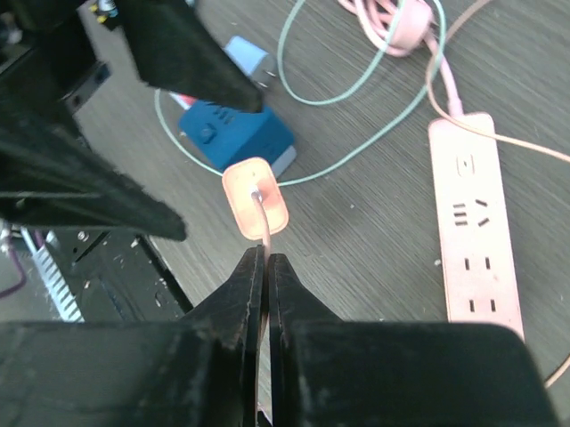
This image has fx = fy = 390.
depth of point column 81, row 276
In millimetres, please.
414 mm
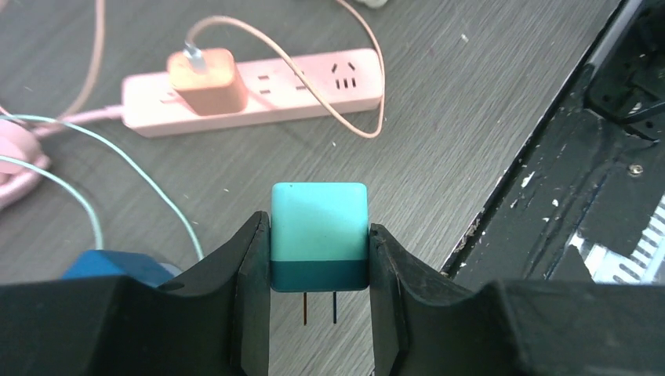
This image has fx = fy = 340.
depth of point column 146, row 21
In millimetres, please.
305 mm
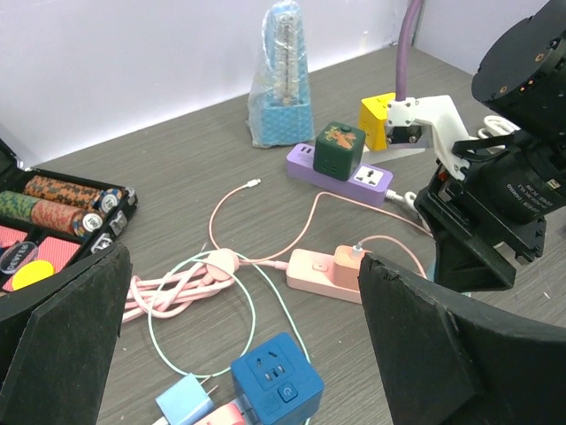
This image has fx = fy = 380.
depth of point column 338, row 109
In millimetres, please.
750 mm
